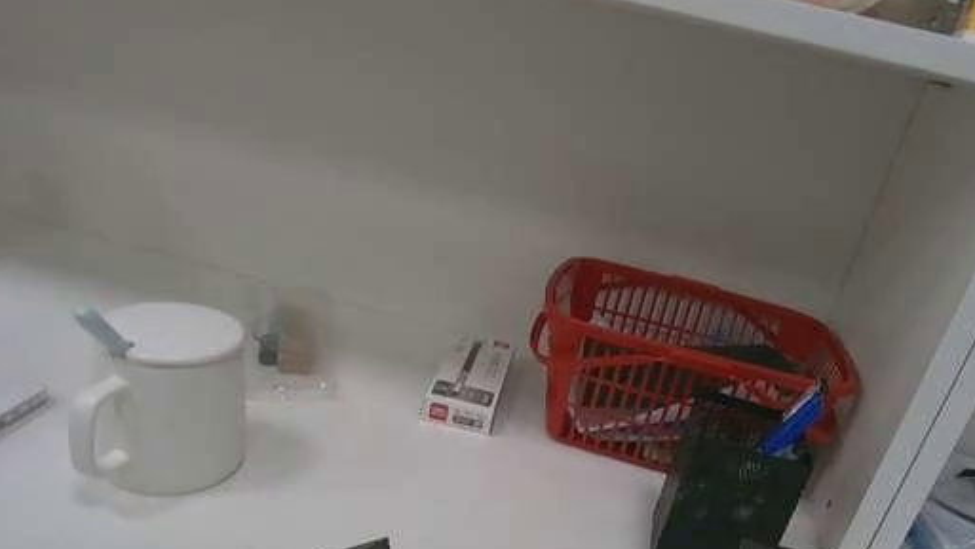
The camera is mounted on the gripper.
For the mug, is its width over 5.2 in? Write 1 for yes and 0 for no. 0
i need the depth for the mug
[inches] approximately 17.1 in
